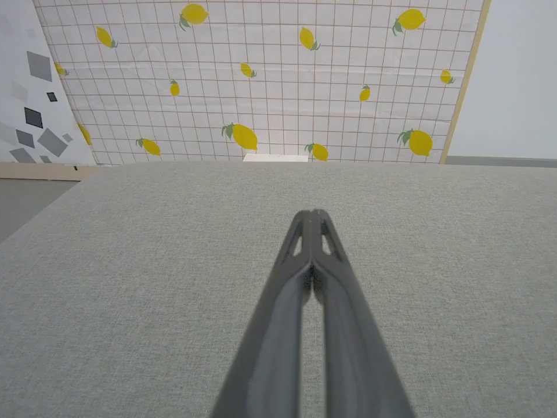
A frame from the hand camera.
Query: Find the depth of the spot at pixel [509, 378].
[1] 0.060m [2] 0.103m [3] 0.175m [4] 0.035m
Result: [3]
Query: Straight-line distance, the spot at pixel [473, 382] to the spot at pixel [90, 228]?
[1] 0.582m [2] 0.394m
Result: [2]
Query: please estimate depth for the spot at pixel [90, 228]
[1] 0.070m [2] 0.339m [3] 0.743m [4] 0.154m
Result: [2]
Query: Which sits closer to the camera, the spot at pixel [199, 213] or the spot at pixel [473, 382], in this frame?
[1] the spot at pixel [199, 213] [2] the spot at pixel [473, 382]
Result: [2]
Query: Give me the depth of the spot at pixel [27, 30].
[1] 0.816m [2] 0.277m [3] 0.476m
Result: [1]
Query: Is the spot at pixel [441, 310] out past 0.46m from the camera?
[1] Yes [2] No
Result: [2]
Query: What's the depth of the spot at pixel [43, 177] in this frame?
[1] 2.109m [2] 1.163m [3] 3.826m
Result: [2]
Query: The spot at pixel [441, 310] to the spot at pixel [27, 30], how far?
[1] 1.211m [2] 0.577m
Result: [1]
